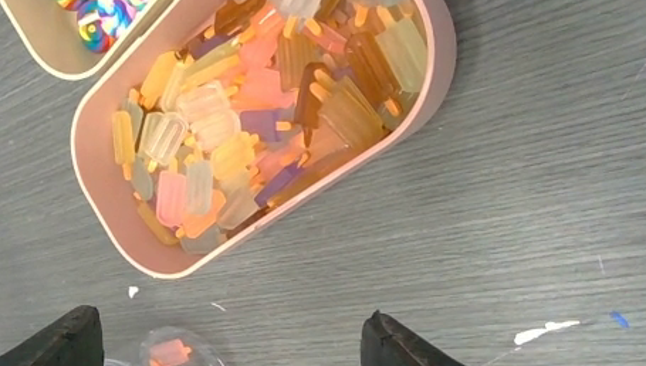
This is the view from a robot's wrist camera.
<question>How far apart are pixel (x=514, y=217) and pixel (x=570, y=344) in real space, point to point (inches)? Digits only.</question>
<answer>2.3</answer>
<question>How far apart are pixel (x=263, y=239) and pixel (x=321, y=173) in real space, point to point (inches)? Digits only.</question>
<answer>2.8</answer>
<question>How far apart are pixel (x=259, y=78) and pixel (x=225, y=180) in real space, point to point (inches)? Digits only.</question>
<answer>2.1</answer>
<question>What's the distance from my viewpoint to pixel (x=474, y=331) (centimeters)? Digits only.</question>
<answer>27.8</answer>
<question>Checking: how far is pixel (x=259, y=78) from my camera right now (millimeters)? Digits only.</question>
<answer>278</answer>
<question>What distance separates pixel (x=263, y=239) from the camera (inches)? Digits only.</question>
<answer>12.5</answer>
